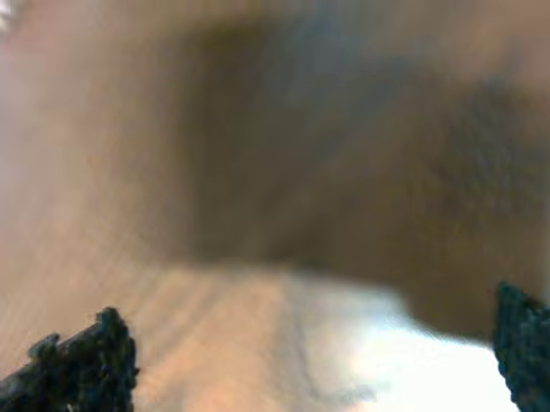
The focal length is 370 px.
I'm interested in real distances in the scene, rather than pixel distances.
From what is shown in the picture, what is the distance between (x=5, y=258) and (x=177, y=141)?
0.12 metres

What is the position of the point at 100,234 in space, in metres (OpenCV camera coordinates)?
(-0.070, 0.011, 0.154)

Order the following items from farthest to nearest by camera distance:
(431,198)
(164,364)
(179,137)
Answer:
(164,364) > (179,137) > (431,198)

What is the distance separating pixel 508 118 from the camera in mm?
90

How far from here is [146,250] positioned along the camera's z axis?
14.6 cm

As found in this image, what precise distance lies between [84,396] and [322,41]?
0.11 meters

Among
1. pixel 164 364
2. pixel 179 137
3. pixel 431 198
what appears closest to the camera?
pixel 431 198

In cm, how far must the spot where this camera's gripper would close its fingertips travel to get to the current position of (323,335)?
3.0

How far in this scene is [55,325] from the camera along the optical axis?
176 millimetres

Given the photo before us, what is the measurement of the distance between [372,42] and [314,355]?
0.325 ft

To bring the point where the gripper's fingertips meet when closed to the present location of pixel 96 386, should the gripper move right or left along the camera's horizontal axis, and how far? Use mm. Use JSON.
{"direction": "left", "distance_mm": 48}

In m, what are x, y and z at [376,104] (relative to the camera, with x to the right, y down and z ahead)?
(0.029, -0.028, 0.102)

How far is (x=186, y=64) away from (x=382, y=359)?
115 mm

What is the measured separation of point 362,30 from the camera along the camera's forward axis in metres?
0.10

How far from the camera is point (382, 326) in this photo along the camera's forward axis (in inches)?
4.43

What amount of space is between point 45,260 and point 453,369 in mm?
169

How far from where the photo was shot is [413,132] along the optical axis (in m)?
0.10

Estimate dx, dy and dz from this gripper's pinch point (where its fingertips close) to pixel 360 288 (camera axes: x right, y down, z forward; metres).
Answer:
(0.020, -0.009, 0.019)

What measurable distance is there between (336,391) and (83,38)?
155 mm

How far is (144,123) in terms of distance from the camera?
13.6 centimetres

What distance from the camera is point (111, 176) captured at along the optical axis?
0.481ft

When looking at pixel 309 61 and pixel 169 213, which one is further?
pixel 169 213

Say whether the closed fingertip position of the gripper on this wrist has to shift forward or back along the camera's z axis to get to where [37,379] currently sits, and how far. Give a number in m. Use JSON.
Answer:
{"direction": "back", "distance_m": 0.022}

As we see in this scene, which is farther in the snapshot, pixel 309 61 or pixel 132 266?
pixel 132 266

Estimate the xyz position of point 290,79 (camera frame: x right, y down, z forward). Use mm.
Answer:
(5, -38, 111)

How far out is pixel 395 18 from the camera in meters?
0.10

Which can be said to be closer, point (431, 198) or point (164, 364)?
point (431, 198)
